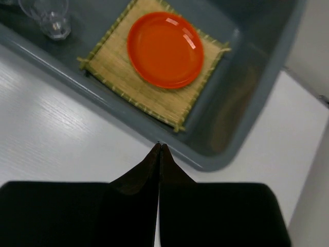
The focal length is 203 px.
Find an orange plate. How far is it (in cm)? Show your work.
Pixel: (165, 48)
Edge pixels: (138, 19), (192, 81)
Size in pixels = √((192 − 138)² + (81 − 19)²) = 82 px
Real size ≈ 15.7 cm
Depth = focal length × real size / size in pixels = 203 × 15.7 / 82 = 38.9 cm
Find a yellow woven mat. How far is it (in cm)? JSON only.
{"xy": [116, 69], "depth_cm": 37.3}
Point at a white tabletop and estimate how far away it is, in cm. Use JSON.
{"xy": [62, 144], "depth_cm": 34.5}
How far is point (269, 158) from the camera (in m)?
0.467
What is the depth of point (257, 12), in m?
0.388
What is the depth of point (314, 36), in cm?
39.5
